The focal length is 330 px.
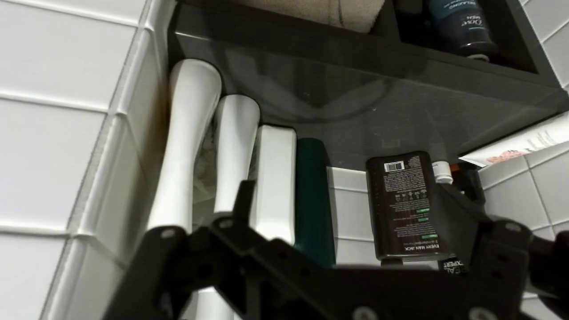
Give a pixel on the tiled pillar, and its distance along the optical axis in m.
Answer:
[53,133], 0.182 m

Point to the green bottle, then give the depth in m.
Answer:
[313, 196], 0.375 m

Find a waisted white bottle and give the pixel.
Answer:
(237, 142)

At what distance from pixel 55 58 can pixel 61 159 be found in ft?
0.236

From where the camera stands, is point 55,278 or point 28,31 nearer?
point 55,278

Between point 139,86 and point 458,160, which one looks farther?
point 458,160

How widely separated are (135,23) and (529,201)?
472mm

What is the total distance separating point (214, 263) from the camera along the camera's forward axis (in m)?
0.113

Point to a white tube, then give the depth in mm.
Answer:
(524, 142), 377 mm

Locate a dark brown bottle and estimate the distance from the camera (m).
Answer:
(402, 209), 0.412 m

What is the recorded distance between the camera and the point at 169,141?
0.811ft

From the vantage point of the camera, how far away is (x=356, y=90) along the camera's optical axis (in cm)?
32.9

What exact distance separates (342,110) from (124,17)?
0.735ft

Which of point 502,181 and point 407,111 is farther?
point 502,181

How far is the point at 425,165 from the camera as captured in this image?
423 mm

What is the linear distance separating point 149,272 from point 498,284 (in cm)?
9.0

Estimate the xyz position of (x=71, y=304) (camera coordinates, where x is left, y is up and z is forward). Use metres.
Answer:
(0.101, -0.069, 0.155)

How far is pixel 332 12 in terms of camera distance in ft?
1.254

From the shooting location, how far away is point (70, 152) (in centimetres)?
17.9

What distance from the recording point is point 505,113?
360 millimetres

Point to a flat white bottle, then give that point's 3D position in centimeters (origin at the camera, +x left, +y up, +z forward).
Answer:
(275, 178), at (1.0, -2.0, 35.9)

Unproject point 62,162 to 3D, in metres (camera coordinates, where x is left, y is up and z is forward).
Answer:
(0.120, -0.001, 0.176)

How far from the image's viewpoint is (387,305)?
0.081 m
